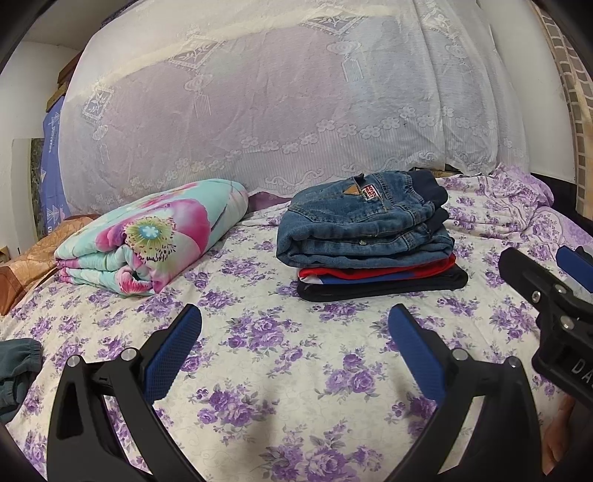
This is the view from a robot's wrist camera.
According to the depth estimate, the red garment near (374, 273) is 268 mm from the camera.
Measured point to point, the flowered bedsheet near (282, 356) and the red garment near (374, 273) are 148 mm apart.
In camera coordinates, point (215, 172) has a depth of 644 mm.
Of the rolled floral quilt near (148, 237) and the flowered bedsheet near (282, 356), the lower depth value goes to the flowered bedsheet.
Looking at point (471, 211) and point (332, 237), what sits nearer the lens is point (332, 237).
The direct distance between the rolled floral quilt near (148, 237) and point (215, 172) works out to 408 mm.
